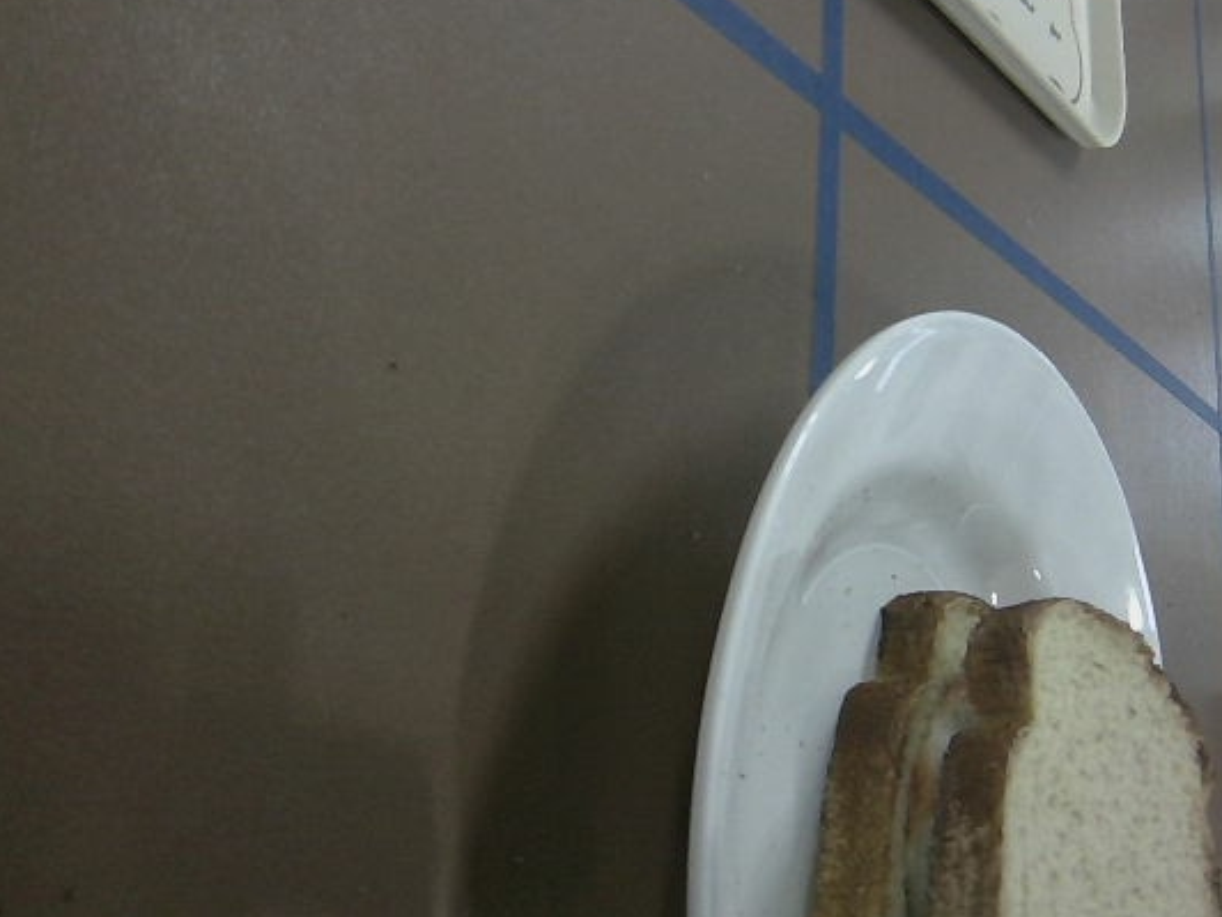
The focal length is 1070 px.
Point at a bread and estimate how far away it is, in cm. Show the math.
Location: (885, 718)
Opposite edges: (832, 761), (930, 786)
Apparent size = √((930 − 832)² + (786 − 761)²) = 101 px
True size ≈ 2.1 cm
Depth = focal length × true size / apparent size = 1070 × 2.1 / 101 = 22.2 cm
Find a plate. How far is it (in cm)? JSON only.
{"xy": [945, 465], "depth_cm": 25.8}
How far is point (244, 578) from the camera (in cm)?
14.2
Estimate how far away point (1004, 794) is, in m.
0.194
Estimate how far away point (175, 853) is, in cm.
13.1
